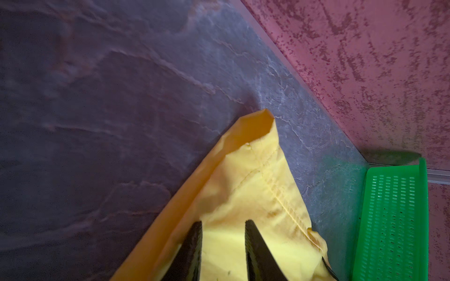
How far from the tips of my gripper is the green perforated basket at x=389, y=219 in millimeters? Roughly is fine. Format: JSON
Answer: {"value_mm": 445}
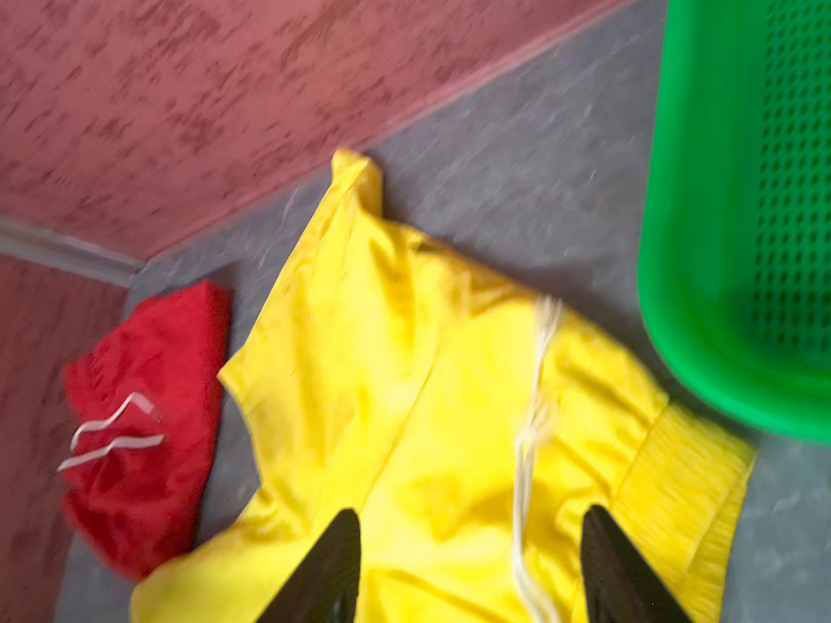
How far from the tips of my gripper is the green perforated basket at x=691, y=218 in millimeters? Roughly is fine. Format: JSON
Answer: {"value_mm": 191}
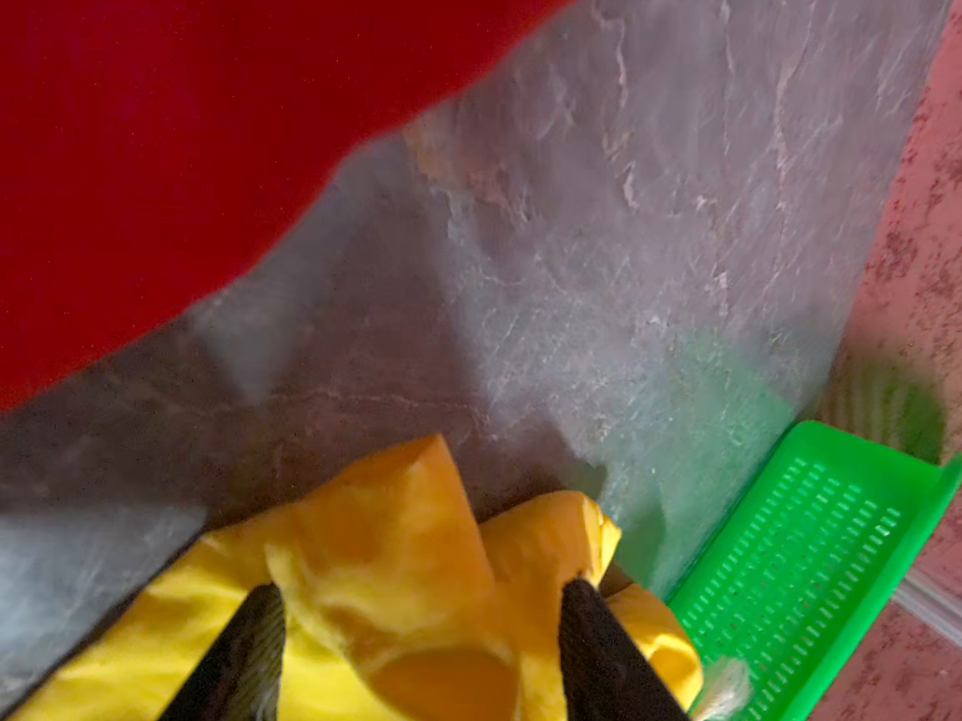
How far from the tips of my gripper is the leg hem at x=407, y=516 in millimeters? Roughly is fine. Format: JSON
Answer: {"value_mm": 15}
